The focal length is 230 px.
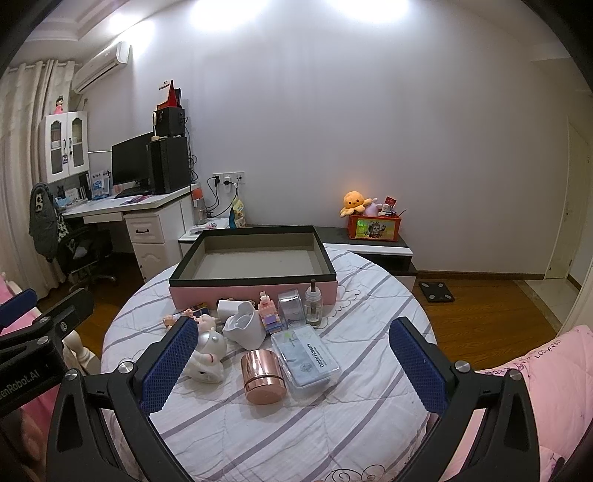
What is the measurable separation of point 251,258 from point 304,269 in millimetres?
128

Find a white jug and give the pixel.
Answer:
(245,325)

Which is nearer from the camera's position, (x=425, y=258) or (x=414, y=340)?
(x=414, y=340)

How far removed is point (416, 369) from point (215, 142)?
1.70 meters

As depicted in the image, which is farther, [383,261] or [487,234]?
[487,234]

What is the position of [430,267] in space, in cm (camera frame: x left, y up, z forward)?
(-114.6, -11.1, 164.9)

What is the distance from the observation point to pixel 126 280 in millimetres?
1641

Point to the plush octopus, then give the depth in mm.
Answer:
[354, 202], 1347 mm

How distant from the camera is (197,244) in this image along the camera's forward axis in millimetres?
498

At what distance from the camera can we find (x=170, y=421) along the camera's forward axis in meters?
0.18

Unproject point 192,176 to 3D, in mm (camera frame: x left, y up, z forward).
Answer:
(753, 589, 1546)

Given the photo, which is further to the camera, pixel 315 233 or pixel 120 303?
pixel 120 303

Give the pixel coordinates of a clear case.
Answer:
(305, 357)

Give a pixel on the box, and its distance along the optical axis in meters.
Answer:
(256,291), 0.356 meters

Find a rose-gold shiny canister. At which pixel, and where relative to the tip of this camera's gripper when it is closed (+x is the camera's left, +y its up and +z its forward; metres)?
(262, 375), offset (0.032, -0.090, 0.084)

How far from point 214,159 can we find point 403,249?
1.41 m

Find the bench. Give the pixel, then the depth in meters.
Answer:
(363, 426), 0.181 meters

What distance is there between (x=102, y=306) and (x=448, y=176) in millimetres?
2816

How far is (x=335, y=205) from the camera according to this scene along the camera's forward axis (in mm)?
1539

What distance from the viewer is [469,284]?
1588 millimetres

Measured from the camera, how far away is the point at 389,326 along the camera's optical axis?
1.051 feet

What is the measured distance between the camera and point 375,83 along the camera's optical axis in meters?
1.12

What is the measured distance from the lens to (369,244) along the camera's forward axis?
134.9cm
